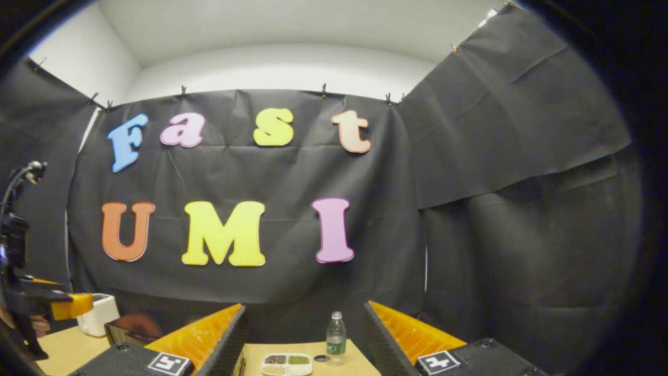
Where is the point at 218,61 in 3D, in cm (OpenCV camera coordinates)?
(-77.0, -109.2, 125.6)

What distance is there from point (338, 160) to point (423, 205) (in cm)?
46.8

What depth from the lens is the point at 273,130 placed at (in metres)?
1.061

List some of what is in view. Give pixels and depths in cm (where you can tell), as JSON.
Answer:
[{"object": "water bottle", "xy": [334, 336]}, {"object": "divided dish", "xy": [286, 363], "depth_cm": 48.9}]

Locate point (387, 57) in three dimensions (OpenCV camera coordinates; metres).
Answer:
(0.510, -1.301, 1.635)

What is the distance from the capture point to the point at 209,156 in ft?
3.046

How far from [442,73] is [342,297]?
4.050ft

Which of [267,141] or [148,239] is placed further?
[267,141]

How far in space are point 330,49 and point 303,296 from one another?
6.562ft

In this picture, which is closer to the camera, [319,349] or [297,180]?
[319,349]

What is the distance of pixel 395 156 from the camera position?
1.149m

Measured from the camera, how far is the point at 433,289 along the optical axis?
0.845 meters

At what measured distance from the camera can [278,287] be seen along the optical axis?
797 millimetres

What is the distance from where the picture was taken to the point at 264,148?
102.0cm

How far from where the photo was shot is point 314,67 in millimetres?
1420

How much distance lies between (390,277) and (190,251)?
2.879ft

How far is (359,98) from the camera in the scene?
125.9 centimetres

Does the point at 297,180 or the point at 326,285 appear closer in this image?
the point at 326,285
